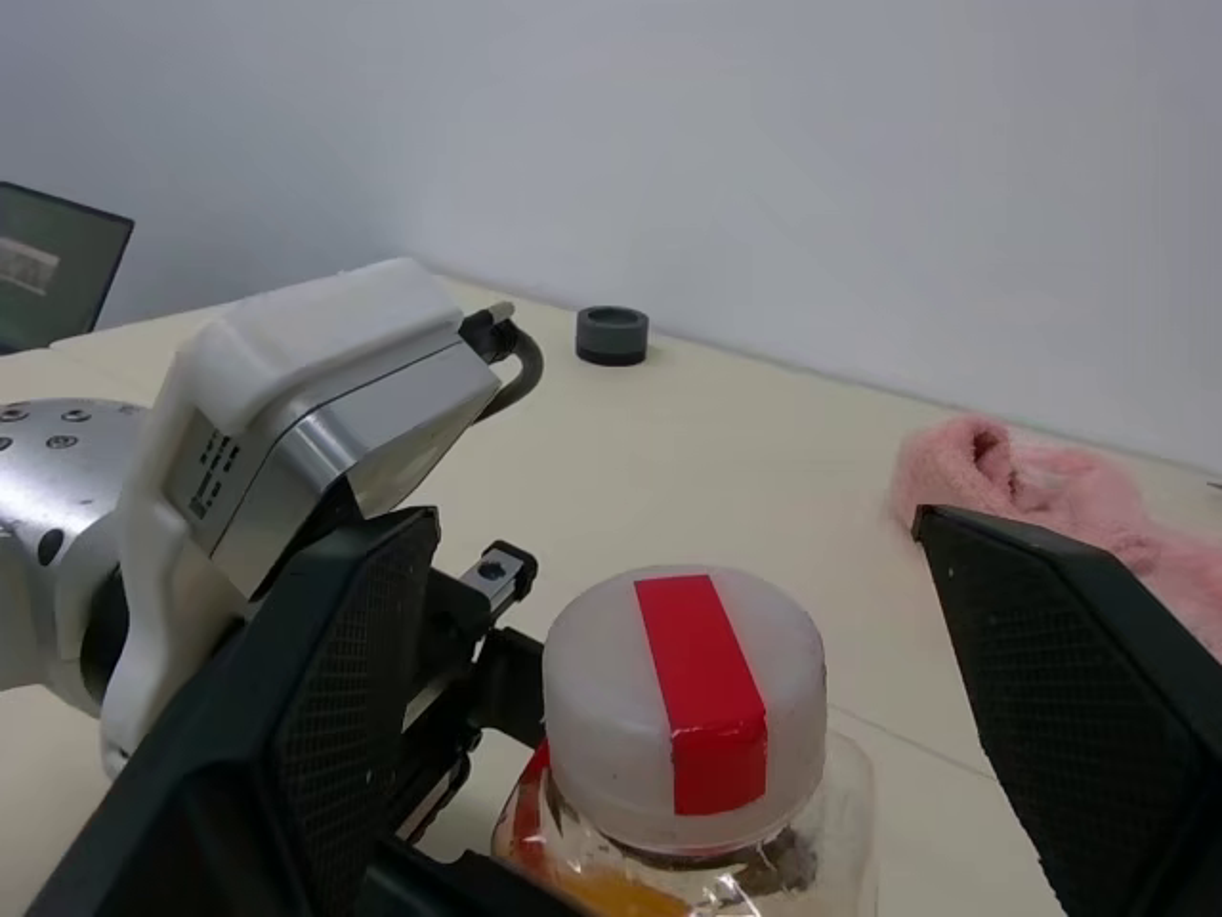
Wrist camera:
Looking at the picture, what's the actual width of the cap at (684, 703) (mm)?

37mm

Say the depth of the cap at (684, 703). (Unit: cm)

9cm

